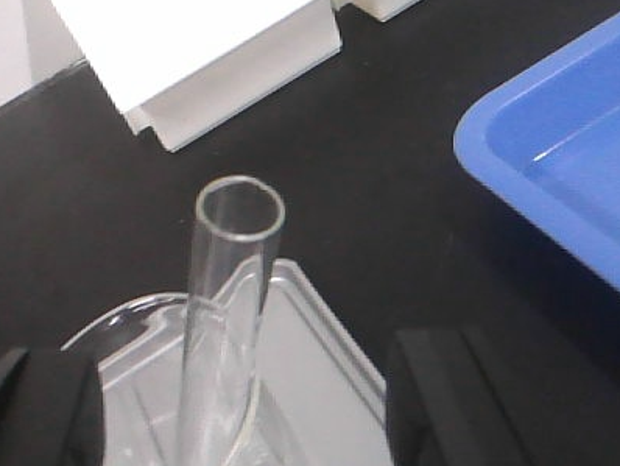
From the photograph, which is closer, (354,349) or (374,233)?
(354,349)

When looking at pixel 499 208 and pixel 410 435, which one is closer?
pixel 410 435

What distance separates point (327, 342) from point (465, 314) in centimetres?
5.6

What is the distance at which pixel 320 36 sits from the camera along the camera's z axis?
0.47 m

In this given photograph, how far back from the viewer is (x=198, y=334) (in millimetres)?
179

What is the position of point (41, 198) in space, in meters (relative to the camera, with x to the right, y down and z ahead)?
(-0.177, -0.022, 0.496)

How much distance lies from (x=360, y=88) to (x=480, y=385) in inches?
14.45

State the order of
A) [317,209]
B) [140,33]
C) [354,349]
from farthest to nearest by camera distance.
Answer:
[140,33] → [317,209] → [354,349]

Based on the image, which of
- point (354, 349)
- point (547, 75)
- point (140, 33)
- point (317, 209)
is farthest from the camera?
point (140, 33)

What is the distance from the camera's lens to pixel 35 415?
3.81 inches

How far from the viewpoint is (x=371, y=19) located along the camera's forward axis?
50.0 centimetres

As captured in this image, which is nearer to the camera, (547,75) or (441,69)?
(547,75)

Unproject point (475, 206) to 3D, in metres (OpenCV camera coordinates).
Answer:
(0.075, -0.012, 0.358)

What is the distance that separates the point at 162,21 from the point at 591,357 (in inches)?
17.38

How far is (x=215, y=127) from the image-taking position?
1.572 feet

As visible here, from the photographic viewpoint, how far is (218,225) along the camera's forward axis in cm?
14.9

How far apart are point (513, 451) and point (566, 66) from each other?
294mm

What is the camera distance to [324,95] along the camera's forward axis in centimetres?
46.1

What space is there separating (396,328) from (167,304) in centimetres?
11.5

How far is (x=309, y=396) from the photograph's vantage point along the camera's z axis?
31.1 centimetres

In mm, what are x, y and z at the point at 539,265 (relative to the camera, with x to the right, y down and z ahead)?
(93, 13, 325)

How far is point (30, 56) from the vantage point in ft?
2.00

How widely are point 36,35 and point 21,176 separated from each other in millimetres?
146
